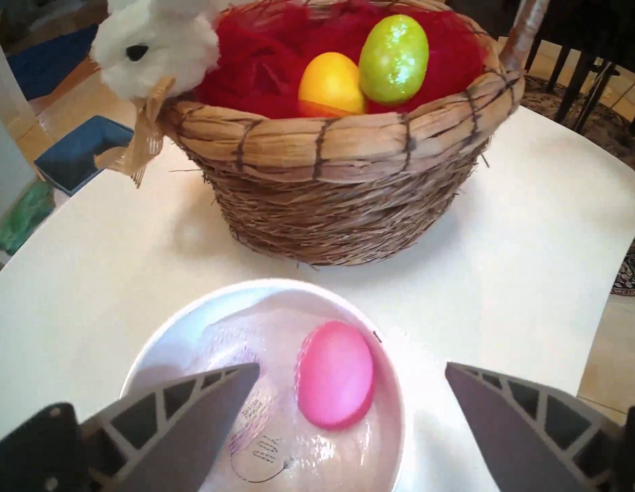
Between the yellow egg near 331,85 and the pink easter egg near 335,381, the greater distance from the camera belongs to the yellow egg.
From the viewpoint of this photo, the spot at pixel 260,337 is nineteen centimetres away.
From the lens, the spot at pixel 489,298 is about twenty-two centimetres away.
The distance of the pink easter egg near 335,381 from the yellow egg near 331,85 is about fifteen centimetres.
